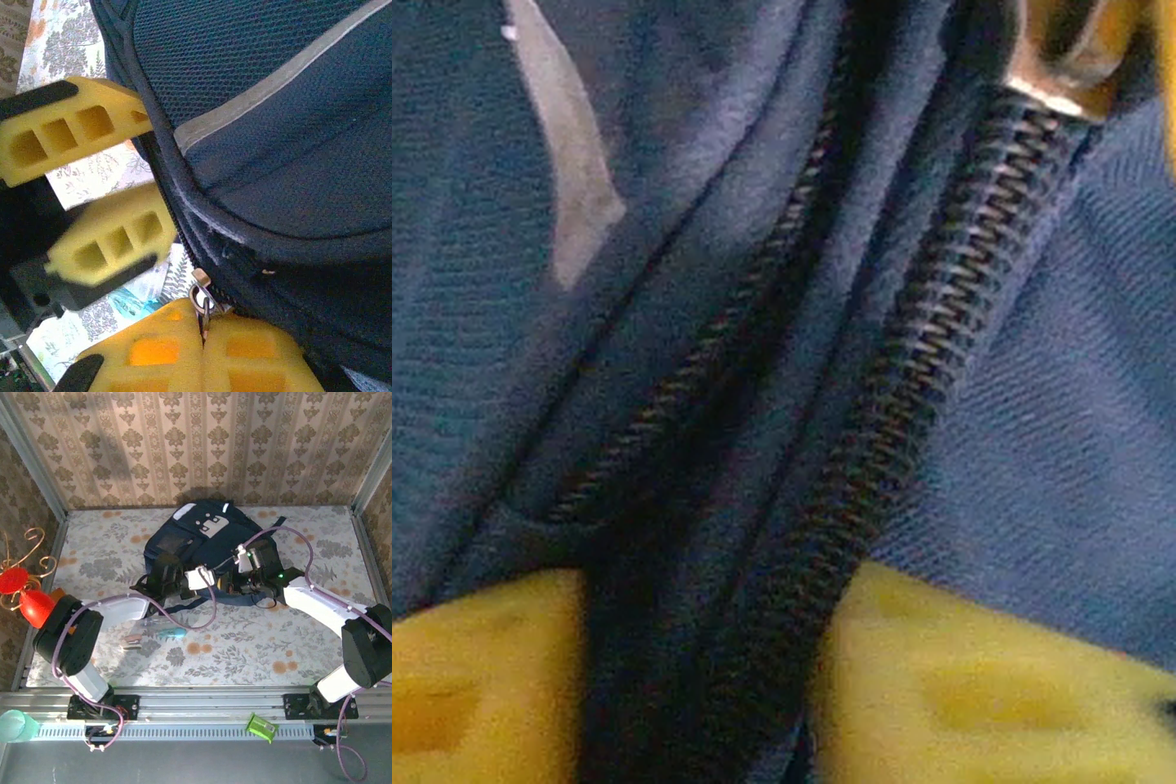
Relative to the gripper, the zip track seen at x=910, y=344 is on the right.
